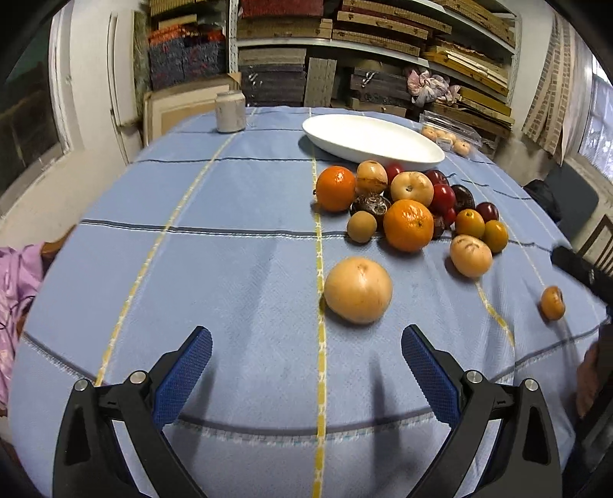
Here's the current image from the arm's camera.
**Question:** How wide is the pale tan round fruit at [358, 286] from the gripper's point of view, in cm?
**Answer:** ~4.4 cm

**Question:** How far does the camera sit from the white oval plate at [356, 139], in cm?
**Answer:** ~40.8 cm

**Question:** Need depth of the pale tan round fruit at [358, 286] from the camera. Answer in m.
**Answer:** ~0.140 m

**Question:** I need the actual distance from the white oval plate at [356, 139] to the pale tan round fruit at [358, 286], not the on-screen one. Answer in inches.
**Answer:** ~14.7 in

